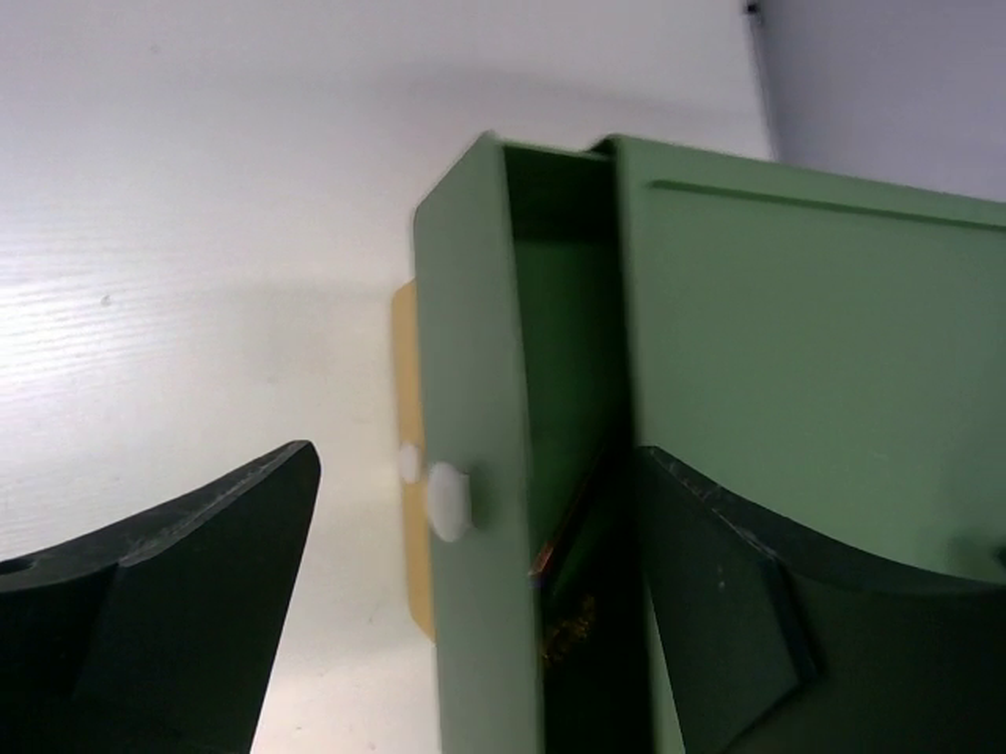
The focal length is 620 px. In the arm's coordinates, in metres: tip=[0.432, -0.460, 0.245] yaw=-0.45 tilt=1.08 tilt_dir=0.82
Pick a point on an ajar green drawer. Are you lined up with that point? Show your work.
Ajar green drawer: at (469, 314)
Where the gripper would land if lowered straight down: (296, 458)
Gap right in the image ≈ 0.002 m
Gap up in the image ≈ 0.037 m
Image right, in the arm's axes = (cos(yaw), sin(yaw)) = (cos(-0.45), sin(-0.45)) = (0.900, -0.435)
Image up, in the arm's axes = (-sin(yaw), cos(yaw)) = (0.435, 0.900)
Move = gap right × image right + gap up × image up = 0.002 × (0.900, -0.435) + 0.037 × (0.435, 0.900) = (0.018, 0.032) m
New position = tip + move = (0.432, -0.460) + (0.018, 0.032) = (0.450, -0.428) m
Distance to move = √(0.018² + 0.032²) = 0.037 m
Lined up (within 0.02 m)? 0.037 ≥ 0.02, so no
